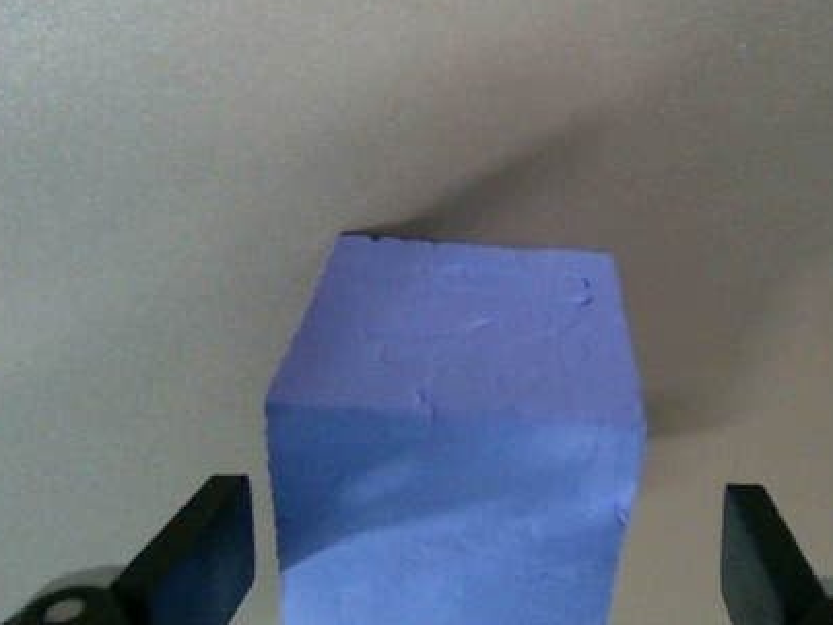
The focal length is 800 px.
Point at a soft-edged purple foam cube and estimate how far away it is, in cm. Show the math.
Position in the image: (456, 419)
Edge pixels: (269, 440), (642, 452)
Span in pixels = √((642 - 269)² + (452 - 440)²) = 373 px
Physical span ≈ 6.0 cm
Depth = focal length · physical span / span in pixels = 800 · 6.0 / 373 = 12.9 cm
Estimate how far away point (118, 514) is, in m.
0.21
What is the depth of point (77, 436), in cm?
19.8
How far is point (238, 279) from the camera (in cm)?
18.0
